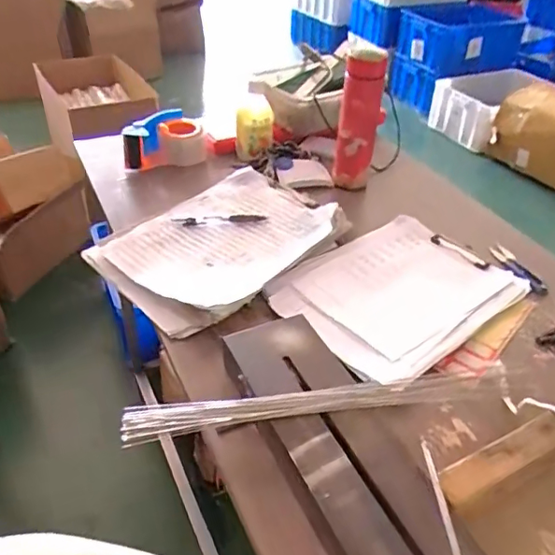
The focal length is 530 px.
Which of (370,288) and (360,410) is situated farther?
(370,288)

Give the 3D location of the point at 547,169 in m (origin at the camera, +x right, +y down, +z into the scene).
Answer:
(1.019, -0.406, 1.986)

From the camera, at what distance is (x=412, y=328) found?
62.9 centimetres

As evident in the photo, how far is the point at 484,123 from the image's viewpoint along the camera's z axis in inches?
83.37

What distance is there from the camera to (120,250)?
2.272ft

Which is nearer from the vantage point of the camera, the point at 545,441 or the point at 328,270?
the point at 545,441

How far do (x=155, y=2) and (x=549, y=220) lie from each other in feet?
6.123

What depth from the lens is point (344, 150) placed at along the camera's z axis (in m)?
0.849

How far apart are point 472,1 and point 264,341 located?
245.5cm

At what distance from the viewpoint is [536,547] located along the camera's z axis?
45.2cm

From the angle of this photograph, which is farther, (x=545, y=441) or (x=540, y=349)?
(x=540, y=349)

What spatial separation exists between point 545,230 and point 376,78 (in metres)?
1.606

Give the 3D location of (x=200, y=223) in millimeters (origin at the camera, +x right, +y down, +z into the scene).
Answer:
(-111, -77, 756)

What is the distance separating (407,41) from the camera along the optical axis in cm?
219.7

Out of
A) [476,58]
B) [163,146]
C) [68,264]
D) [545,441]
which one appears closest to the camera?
[545,441]

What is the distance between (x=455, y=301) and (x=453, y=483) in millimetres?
277

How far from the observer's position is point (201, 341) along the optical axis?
0.640m

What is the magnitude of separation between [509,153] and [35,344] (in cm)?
177.9

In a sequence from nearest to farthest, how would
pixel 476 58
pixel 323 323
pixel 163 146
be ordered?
pixel 323 323, pixel 163 146, pixel 476 58

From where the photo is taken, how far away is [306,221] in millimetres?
763

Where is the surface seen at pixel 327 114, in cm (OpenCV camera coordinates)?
(9.3, -30.4, 98.5)

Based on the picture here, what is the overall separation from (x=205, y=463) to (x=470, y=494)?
787 millimetres

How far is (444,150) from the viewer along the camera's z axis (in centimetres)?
207.8
